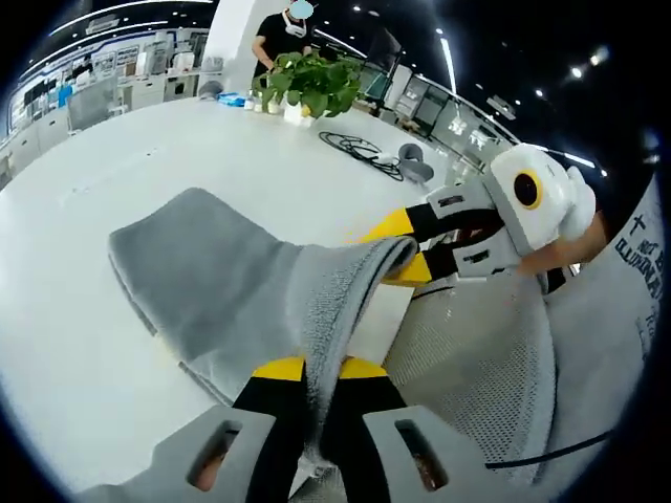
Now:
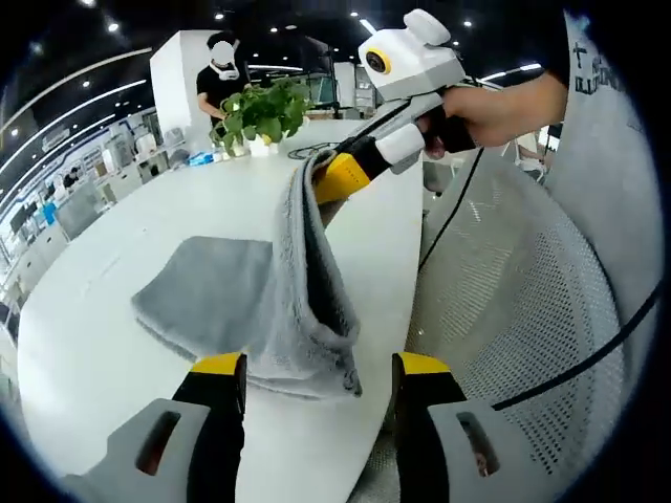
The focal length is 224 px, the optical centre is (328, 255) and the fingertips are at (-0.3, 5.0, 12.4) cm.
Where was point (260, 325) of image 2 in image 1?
[238, 334]
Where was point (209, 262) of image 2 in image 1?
[205, 230]
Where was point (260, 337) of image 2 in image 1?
[233, 349]
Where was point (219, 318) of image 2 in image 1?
[194, 303]
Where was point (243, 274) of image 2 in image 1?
[238, 263]
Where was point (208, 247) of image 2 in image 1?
[210, 211]
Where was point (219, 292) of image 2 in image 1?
[204, 273]
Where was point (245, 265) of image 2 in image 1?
[243, 253]
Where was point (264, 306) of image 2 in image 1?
[250, 314]
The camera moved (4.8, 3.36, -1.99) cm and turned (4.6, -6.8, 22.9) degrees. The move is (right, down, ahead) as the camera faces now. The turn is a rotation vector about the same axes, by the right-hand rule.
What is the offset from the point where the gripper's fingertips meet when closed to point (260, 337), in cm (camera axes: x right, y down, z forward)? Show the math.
Match in image 1: (233, 349)
Lens distortion: large, but it mostly cancels out here
Corrected for the turn = (233, 349) rotated by (-4.6, 6.8, -22.9) degrees = (306, 392)
Parallax in y = 392 − 337 = 55 px
Pixels from centre = 392 − 255 = 137 px
Depth = (focal length × move down − pixels from centre × move ahead) / parallax = (224 × 3.36 − 137 × (-1.99)) / 55 = (752.64 − (-272.63)) / 55 = 1025.27 / 55 = 18.6 cm
Right of the camera ≈ -6.1 cm
Down from the camera ≈ 7.5 cm
From the fingertips = (right, down, depth) − fingertips = (-6.1, 7.5, 18.6) − (-0.3, 5.0, 12.4) = (-5.8, 2.5, 6.2) cm
Is that point where the fingertips would close? no
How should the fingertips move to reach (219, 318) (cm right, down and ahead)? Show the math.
Match in image 1: (194, 303)
Lens distortion: large, but it mostly cancels out here
Corrected for the turn = (194, 303) rotated by (-4.6, 6.8, -22.9) degrees = (255, 361)
Parallax in y = 361 − 318 = 43 px
Pixels from centre = 361 − 255 = 106 px
Depth = (focal length × move down − pixels from centre × move ahead) / parallax = (224 × 3.36 − 106 × (-1.99)) / 43 = (752.64 − (-210.94)) / 43 = 963.58 / 43 = 22.4 cm
Right of the camera ≈ -12.2 cm
Down from the camera ≈ 7.1 cm
From the fingertips = (right, down, depth) − fingertips = (-12.2, 7.1, 22.4) − (-0.3, 5.0, 12.4) = (-11.9, 2.1, 10.0) cm
Is that point where the fingertips would close? no
